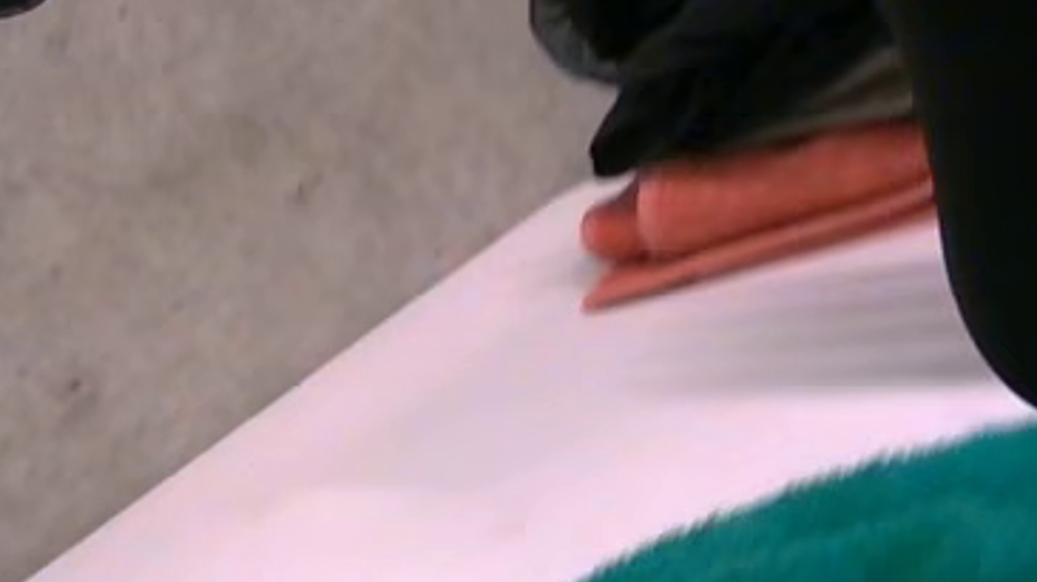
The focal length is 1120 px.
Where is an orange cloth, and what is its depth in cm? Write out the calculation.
Location: (697, 220)
Edges: (735, 155), (765, 262)
Apparent size = sqrt((765 - 735)^2 + (262 - 155)^2) = 111 px
Physical size ≈ 4.8 cm
Distance = focal length * physical size / apparent size = 1120 * 4.8 / 111 = 48.4 cm
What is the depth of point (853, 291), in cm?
42.2
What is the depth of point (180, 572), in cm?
49.6
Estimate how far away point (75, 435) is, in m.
0.645
